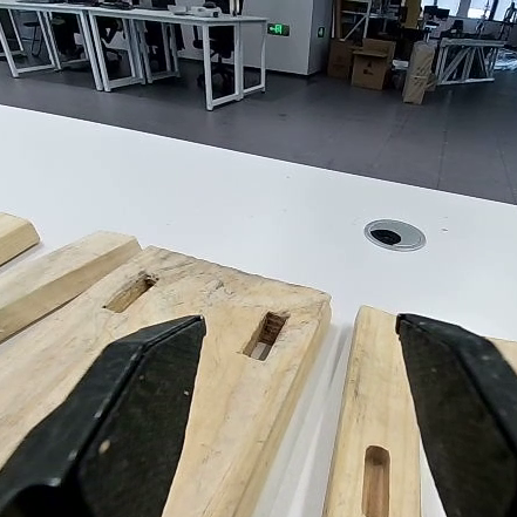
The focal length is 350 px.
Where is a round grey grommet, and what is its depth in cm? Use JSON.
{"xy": [394, 235], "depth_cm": 34.7}
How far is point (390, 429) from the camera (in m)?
0.162
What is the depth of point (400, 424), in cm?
16.5
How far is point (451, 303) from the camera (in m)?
0.275
